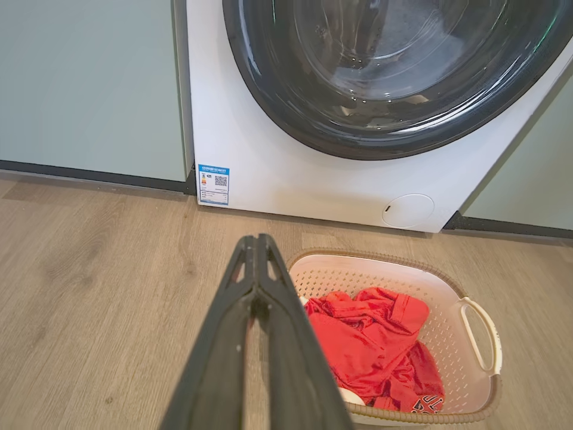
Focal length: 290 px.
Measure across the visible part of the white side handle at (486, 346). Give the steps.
Physical size ≈ 10.1 cm
Edge pixels: (469, 299), (497, 373)
Apparent size = √((497 − 469)² + (373 − 299)²) = 79 px
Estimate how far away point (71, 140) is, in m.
0.607
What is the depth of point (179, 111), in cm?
54.5
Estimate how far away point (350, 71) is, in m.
0.481
